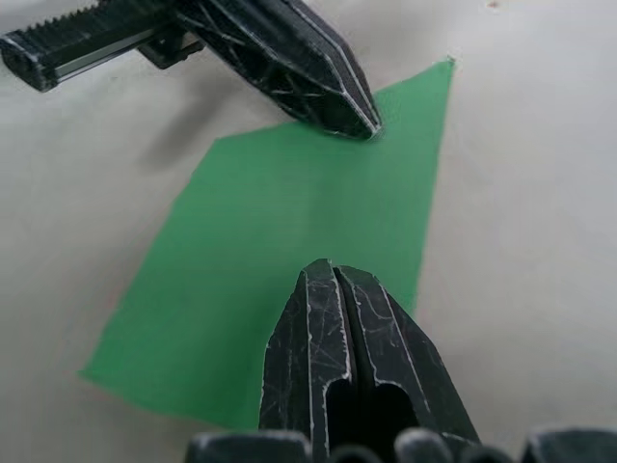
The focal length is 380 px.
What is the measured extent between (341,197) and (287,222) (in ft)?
0.06

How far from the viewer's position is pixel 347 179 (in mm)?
127

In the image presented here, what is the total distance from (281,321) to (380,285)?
0.070ft

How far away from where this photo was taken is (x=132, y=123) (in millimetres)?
165

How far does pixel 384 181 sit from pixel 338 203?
0.055 feet

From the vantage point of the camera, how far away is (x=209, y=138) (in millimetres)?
152

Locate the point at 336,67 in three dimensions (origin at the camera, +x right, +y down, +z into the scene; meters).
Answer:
(0.009, -0.050, 0.115)

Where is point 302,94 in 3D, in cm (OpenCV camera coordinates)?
(-0.2, -4.4, 12.2)

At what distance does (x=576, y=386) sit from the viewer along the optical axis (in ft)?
0.28

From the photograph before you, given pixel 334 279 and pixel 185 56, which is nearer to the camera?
pixel 334 279

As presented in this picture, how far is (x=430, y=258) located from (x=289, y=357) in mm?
59

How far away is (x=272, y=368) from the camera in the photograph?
0.212 ft

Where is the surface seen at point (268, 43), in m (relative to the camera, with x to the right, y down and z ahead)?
(-0.012, -0.057, 0.114)

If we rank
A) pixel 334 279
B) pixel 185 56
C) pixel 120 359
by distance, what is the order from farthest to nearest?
pixel 185 56 → pixel 120 359 → pixel 334 279

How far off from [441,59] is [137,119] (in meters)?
0.13

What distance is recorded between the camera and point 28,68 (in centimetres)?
10.4

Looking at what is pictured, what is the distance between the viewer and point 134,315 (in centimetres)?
11.0

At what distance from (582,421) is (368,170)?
8.7 cm

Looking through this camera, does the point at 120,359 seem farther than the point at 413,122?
No

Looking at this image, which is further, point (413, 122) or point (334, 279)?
point (413, 122)

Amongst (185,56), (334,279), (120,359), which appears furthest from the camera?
(185,56)

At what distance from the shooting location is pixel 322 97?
4.76 inches

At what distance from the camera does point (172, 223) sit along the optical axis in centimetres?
13.0
